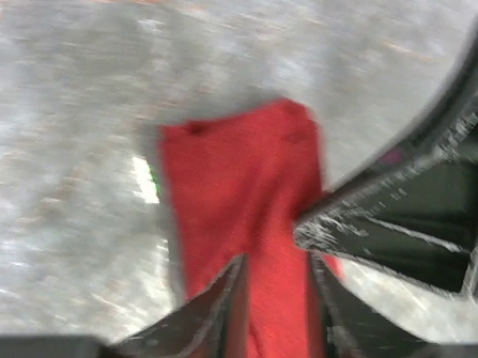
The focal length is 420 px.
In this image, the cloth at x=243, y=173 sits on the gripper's left.
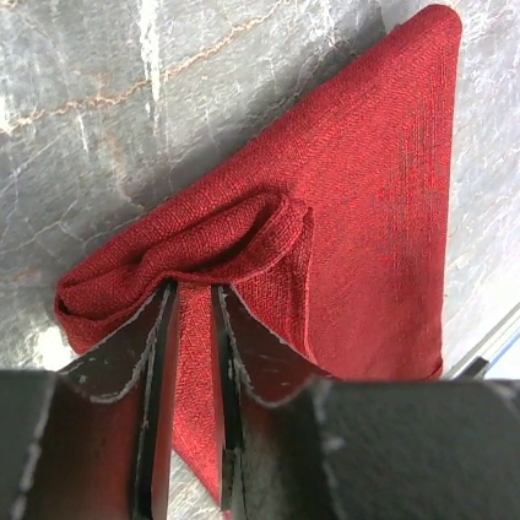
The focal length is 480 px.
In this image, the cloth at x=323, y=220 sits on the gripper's right.
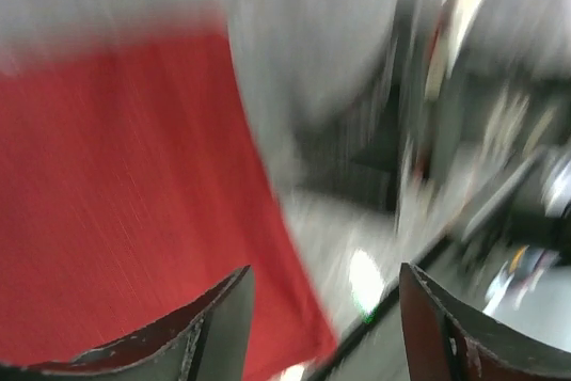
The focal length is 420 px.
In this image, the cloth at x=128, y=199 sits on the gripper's left.
